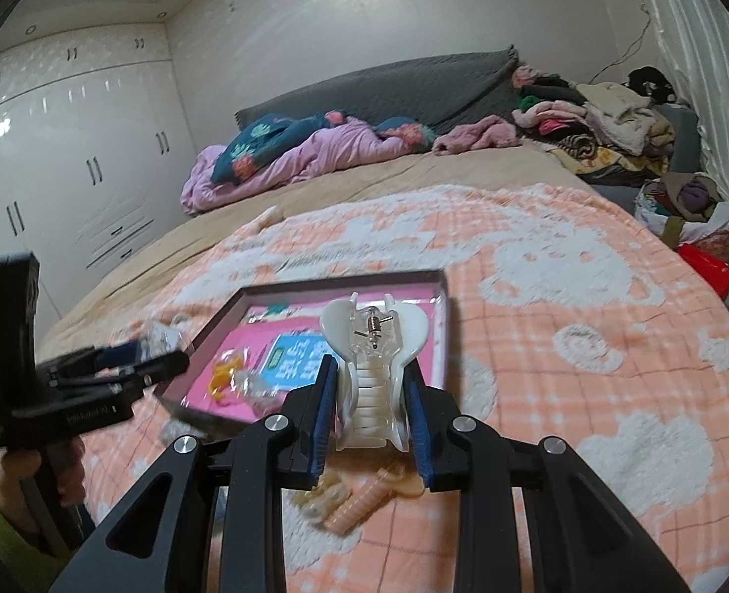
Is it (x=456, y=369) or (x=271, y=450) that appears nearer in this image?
(x=271, y=450)

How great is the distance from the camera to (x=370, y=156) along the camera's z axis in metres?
1.407

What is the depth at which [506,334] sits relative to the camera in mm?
285

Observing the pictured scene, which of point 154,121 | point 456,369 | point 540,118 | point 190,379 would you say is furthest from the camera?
point 154,121

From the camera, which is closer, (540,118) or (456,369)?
(456,369)

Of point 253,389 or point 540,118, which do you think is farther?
point 540,118

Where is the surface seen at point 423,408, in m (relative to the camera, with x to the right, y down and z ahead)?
(0.017, 0.033, 0.083)

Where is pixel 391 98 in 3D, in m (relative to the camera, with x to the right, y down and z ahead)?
(0.179, -1.318, 1.715)

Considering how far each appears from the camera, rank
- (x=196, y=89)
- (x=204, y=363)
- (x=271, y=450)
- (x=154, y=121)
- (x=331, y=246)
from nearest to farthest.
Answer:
1. (x=271, y=450)
2. (x=204, y=363)
3. (x=331, y=246)
4. (x=154, y=121)
5. (x=196, y=89)

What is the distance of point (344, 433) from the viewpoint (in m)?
0.109

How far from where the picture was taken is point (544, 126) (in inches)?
46.14

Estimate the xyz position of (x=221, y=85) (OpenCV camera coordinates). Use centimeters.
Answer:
(-132.1, -190.8, 204.8)

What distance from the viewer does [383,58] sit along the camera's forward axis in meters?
1.697

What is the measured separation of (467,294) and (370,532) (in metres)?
0.288

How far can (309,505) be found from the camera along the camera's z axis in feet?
0.589

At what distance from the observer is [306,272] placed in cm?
51.1

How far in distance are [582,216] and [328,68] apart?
7.205 feet

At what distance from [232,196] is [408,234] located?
1.319 meters

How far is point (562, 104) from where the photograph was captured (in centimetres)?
106.5

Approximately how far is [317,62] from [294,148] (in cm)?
106.2

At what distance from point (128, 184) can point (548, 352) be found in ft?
9.280

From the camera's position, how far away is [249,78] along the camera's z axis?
1973 millimetres

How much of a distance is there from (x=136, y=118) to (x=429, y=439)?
10.075 ft
